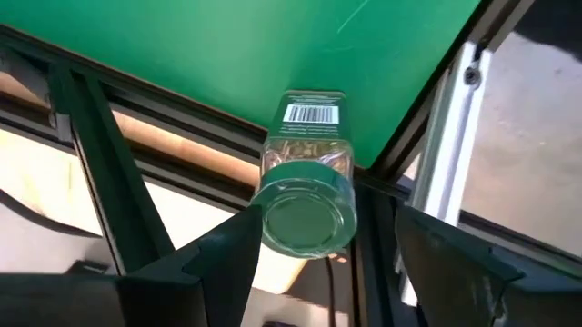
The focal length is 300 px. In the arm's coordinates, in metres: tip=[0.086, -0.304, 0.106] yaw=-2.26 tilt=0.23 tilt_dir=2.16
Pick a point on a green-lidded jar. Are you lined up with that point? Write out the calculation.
Green-lidded jar: at (304, 195)
Where the gripper would land: (320, 209)
Error right in the picture ≈ -0.006 m
Error up in the picture ≈ 0.006 m
Picture right, in the arm's axes = (cos(yaw), sin(yaw)) = (cos(-2.26), sin(-2.26)) = (-0.636, -0.772)
Picture up, in the arm's axes = (-sin(yaw), cos(yaw)) = (0.772, -0.636)
Move = error right × picture right + error up × picture up = -0.006 × (-0.636, -0.772) + 0.006 × (0.772, -0.636) = (0.008, 0.001) m
Goal = tip + move = (0.086, -0.304) + (0.008, 0.001) = (0.094, -0.303) m
Distance to move = √(0.008² + 0.001²) = 0.008 m
Lined up (within 0.02 m)? 0.008 < 0.02, so yes
